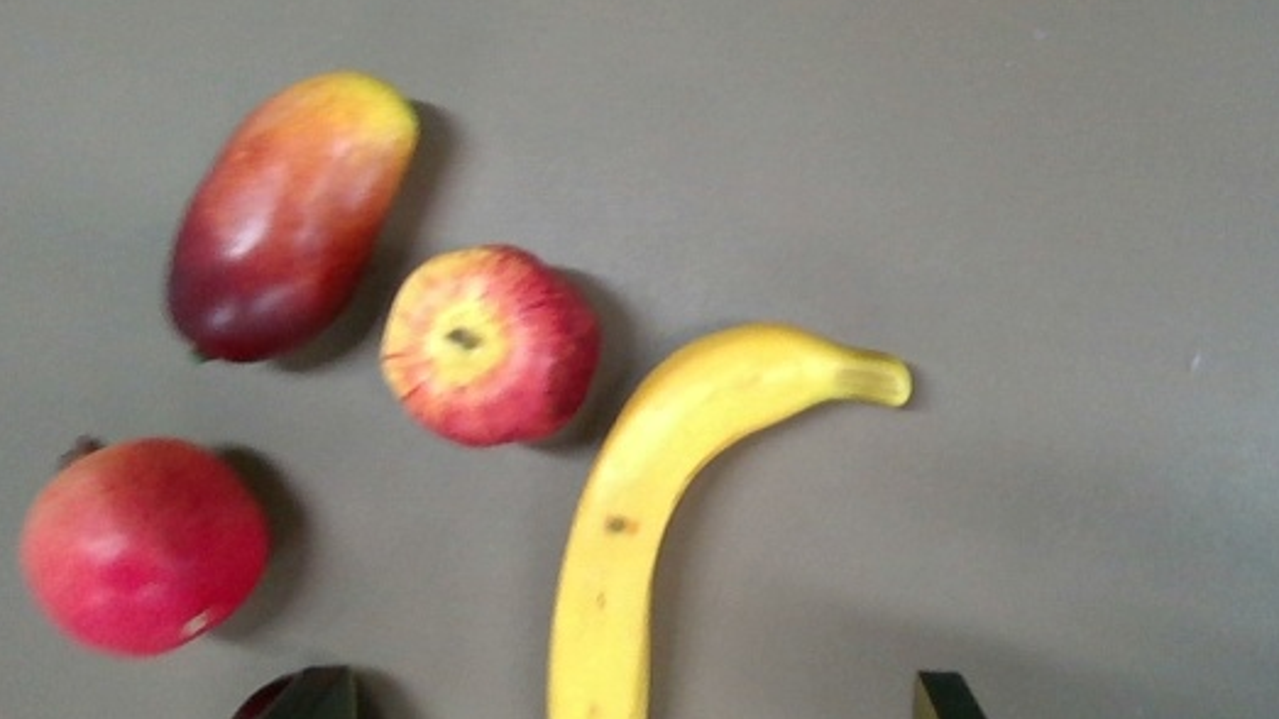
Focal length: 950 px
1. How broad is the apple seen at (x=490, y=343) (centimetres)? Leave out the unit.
7.0
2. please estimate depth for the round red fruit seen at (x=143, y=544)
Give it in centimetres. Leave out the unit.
32.5
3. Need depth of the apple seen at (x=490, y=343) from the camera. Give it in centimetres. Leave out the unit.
30.7
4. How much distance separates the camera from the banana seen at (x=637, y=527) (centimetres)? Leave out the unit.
32.3
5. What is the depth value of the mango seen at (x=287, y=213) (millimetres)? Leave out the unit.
331
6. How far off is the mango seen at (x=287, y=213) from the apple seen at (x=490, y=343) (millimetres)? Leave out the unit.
93
